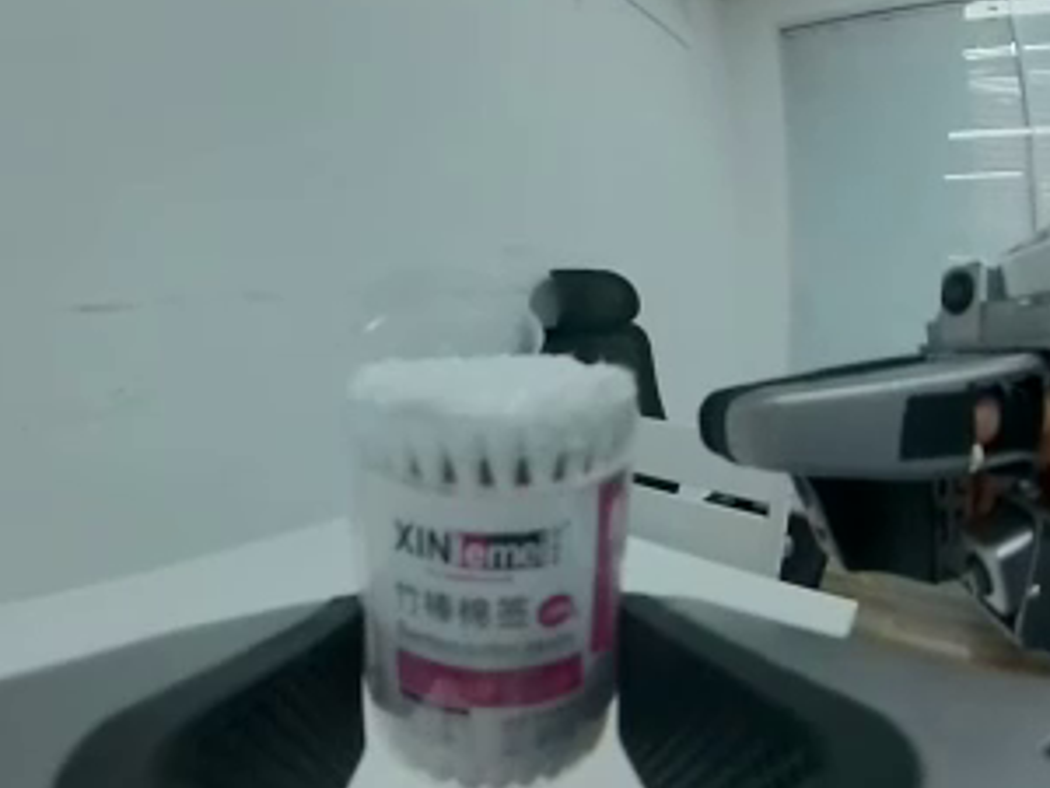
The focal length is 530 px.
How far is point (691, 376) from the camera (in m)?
2.09
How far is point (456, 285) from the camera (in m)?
1.17
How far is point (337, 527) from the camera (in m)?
0.69
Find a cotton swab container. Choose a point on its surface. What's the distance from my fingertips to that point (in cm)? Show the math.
Where the fingertips would meet: pixel (534, 585), depth ~ 11.0 cm
Cotton swab container: pixel (495, 604), depth ~ 7.9 cm
Forward = object depth - fingertip depth = 7.9 - 11.0 = -3.1 cm
Right of the fingertips ~ -0.8 cm
Down from the fingertips ~ -1.2 cm
Total distance = sqrt(forward**2 + right**2 + down**2) = sqrt((-3.1)**2 + (-0.8)**2 + (-1.2)**2) = 3.4 cm
